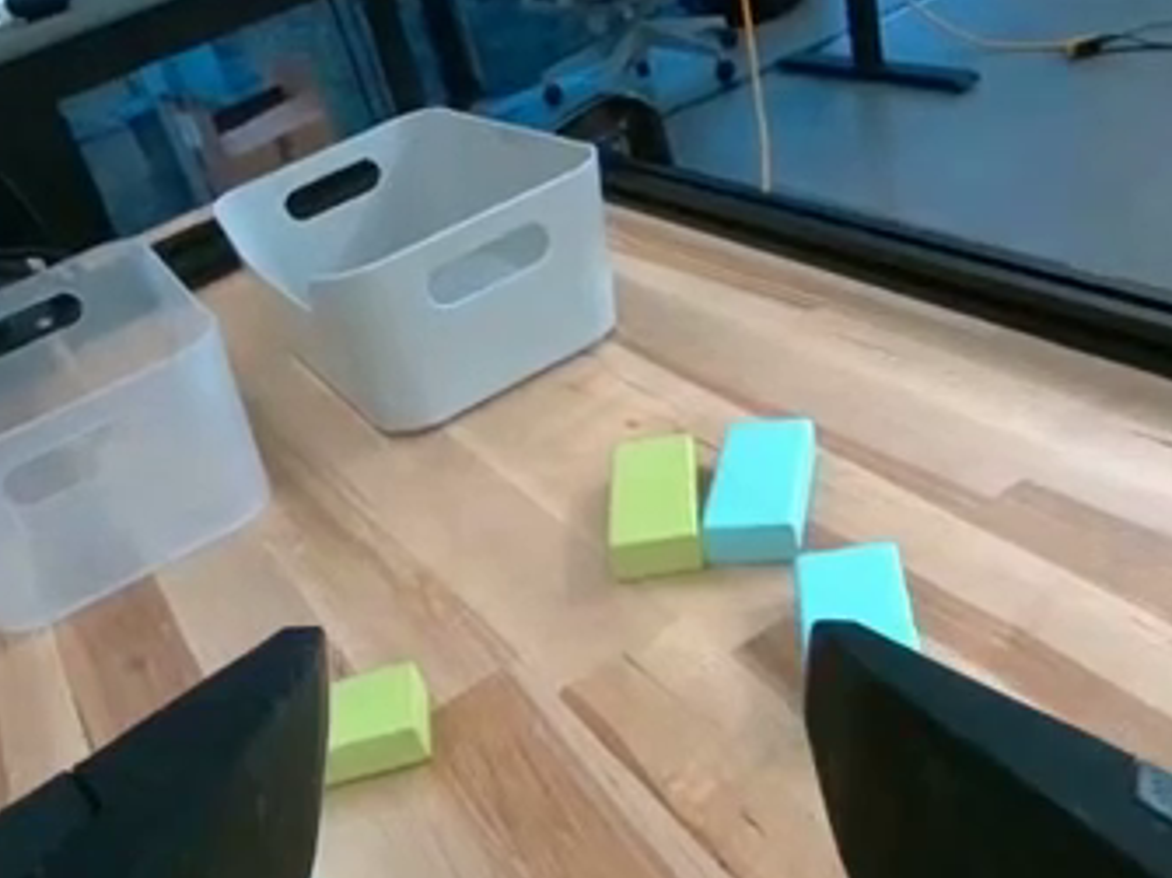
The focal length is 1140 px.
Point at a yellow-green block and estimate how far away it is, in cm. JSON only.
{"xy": [376, 704], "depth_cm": 33.8}
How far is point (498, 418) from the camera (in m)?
0.49
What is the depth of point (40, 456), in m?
0.42
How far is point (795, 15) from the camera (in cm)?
370.8
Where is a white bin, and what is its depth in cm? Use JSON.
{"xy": [82, 449], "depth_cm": 42.5}
